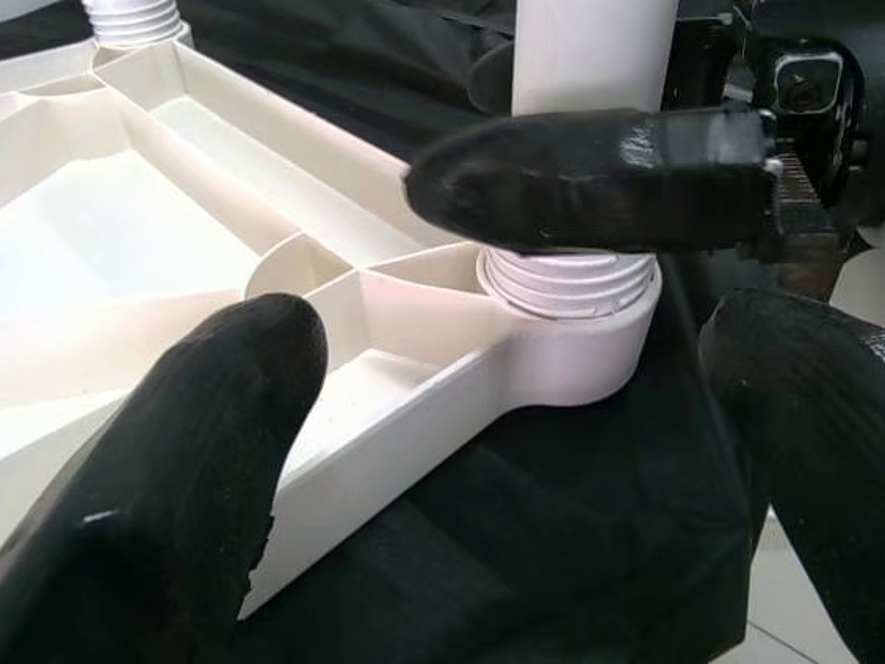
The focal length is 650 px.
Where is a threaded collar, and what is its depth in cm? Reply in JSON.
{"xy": [570, 277], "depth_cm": 16.1}
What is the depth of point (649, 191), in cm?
10.8
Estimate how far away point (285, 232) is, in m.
0.215
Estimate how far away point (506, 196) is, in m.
0.123
